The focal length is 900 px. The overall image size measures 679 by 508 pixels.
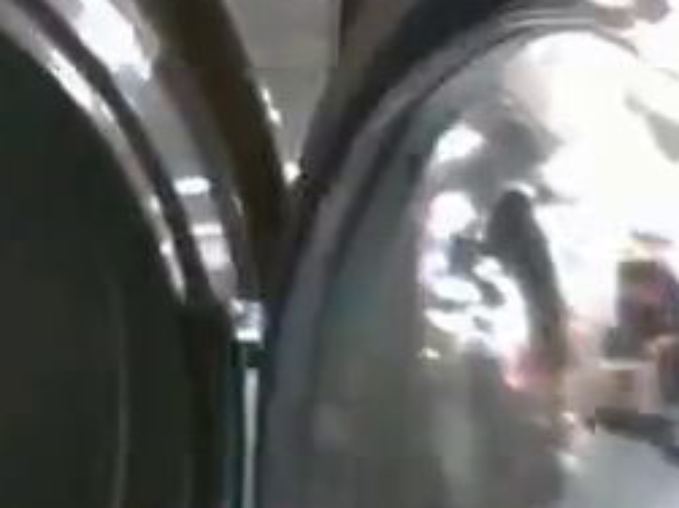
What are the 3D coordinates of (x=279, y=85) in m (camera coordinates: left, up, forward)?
(0.032, 0.098, 0.551)

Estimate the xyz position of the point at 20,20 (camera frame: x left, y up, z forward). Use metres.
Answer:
(0.131, 0.096, 0.409)

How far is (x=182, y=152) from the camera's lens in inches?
18.94

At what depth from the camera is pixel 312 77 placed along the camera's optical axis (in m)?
0.59

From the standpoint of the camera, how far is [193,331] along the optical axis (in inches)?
19.59

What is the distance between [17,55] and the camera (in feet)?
1.37

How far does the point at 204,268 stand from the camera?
19.59 inches

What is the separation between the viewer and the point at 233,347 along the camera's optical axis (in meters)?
0.51

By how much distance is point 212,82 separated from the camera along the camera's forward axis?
0.48 metres

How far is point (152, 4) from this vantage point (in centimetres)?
45.3

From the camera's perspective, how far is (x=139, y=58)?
0.45 metres

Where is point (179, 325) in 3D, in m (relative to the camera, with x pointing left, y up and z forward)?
(0.084, -0.040, 0.496)
